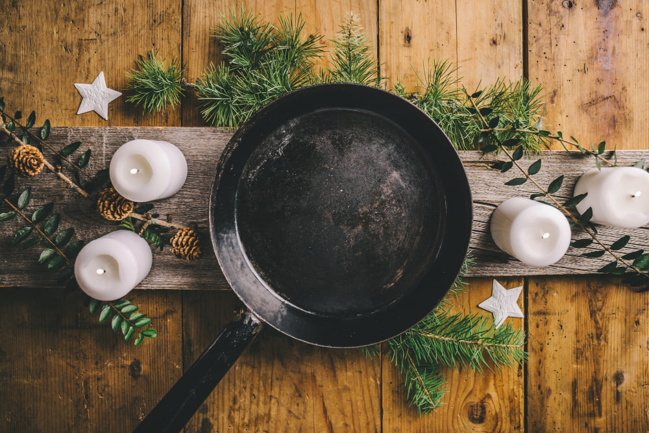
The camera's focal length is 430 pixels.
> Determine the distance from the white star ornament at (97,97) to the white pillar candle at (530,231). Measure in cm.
approximately 48.4 centimetres
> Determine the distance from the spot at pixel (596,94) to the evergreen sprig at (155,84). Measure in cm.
approximately 50.1 centimetres
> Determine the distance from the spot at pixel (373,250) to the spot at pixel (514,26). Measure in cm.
approximately 30.8 centimetres
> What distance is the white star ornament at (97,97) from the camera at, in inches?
approximately 19.3 inches
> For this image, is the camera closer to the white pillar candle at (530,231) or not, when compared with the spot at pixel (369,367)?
yep
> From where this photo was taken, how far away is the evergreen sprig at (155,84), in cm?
approximately 46.8 centimetres
